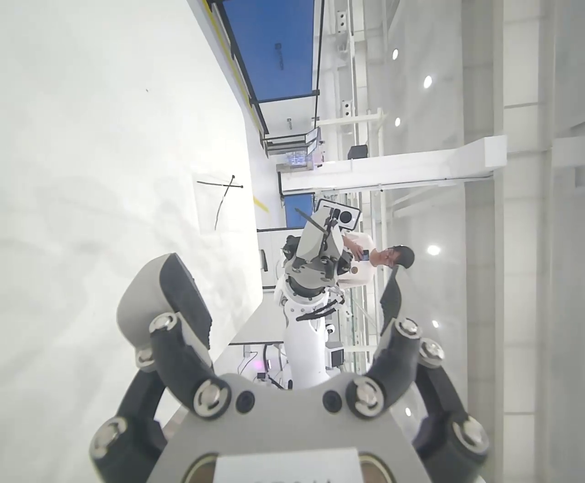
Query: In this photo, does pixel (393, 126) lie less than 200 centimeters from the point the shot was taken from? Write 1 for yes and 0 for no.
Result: 0
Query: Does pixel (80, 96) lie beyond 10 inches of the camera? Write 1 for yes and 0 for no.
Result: 0
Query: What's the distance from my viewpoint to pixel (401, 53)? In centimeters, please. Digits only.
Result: 390.7
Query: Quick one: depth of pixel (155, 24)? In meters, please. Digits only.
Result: 0.236
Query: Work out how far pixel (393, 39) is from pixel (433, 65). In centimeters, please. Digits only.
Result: 148.1
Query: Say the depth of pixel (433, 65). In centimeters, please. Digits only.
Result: 327.5
